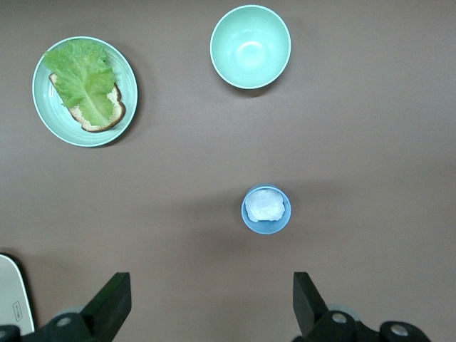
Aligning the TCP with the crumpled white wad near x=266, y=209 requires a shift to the right.
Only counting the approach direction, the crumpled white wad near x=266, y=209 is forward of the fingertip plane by 0.32 meters.
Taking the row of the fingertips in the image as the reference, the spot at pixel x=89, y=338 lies below it.
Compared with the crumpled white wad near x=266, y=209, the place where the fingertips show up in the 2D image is lower.
